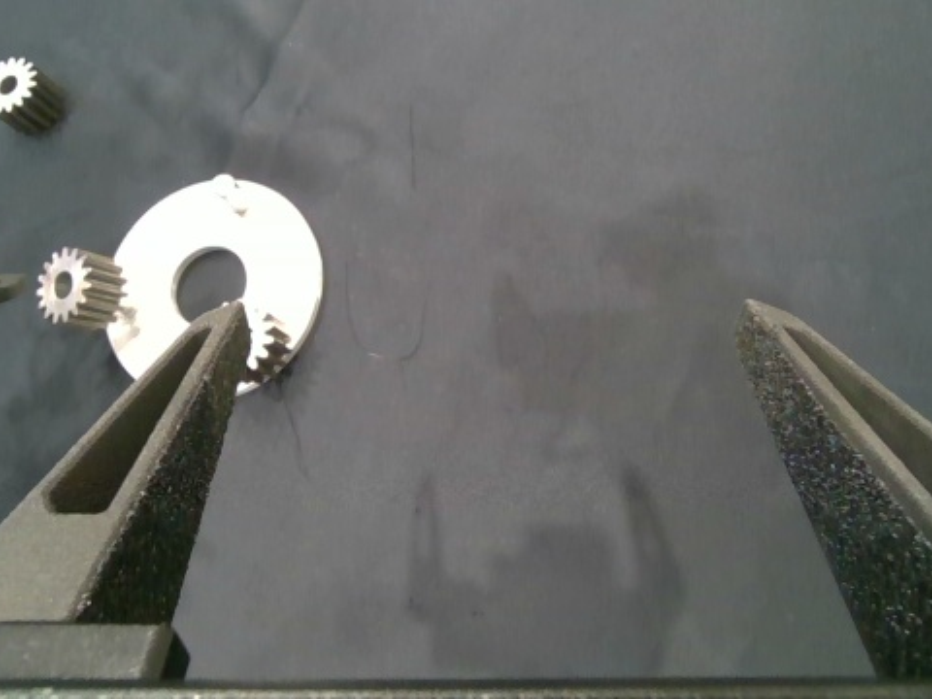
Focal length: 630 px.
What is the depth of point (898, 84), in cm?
34.1
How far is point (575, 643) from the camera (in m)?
0.304
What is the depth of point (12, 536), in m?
0.073
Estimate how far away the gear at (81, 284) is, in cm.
35.8
